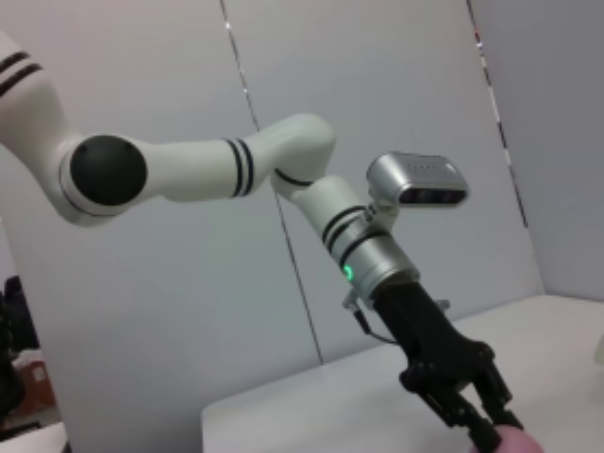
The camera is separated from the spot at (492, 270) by 96.8 centimetres.
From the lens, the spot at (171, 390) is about 87.6 centimetres away.
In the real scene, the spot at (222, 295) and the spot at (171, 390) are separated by 16.2 centimetres, point to point.
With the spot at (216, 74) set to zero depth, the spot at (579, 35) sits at -14.4 centimetres.
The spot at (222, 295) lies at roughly 89.4 centimetres from the camera.
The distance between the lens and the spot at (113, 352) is 86.0 centimetres.
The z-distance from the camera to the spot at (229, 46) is 88.5 centimetres.
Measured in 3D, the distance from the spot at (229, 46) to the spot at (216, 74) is 4.9 centimetres.
